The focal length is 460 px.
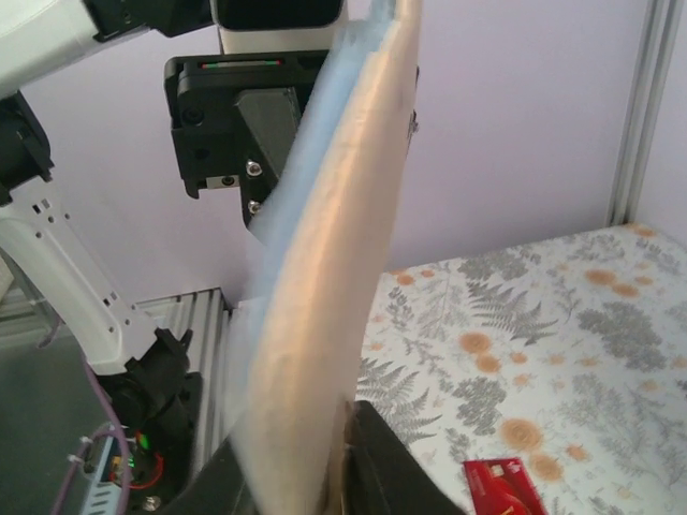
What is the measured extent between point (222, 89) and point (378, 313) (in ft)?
1.875

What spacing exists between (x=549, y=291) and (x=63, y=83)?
0.751 metres

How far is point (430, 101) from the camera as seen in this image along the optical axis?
70.6cm

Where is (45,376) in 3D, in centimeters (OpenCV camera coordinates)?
(-45.6, 18.1, 66.5)

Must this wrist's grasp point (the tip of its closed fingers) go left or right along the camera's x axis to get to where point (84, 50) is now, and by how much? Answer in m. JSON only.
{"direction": "left", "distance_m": 0.151}

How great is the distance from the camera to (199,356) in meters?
0.669

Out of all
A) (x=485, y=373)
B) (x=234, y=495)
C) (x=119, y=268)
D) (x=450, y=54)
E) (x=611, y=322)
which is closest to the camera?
(x=234, y=495)

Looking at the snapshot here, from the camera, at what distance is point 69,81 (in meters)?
0.604

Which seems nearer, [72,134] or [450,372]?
[450,372]

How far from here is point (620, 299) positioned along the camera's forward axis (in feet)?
2.189

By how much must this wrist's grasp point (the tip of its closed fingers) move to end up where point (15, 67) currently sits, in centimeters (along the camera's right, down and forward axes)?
(-20.8, -15.9, 18.7)

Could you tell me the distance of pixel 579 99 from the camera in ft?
2.438

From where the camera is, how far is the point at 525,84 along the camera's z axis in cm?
71.7

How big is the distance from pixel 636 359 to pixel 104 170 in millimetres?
763

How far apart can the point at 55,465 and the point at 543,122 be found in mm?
843

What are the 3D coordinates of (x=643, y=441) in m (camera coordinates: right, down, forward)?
(0.302, 0.186, 0.484)

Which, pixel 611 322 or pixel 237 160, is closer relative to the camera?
pixel 237 160

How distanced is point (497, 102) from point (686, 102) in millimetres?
257

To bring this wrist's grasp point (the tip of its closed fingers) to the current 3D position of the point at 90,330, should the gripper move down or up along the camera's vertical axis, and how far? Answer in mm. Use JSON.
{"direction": "down", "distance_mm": 35}

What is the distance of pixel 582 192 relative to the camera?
83.0 cm

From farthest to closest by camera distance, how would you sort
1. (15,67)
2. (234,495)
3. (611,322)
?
(611,322) > (15,67) > (234,495)

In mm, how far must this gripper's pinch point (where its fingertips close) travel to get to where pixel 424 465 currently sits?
441

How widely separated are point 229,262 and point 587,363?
1.806 ft

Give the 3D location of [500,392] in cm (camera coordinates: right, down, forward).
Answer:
(18.4, 15.9, 55.6)

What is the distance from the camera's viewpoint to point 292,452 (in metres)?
0.067

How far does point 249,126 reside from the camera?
0.508ft

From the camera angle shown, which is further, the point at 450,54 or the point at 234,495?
the point at 450,54
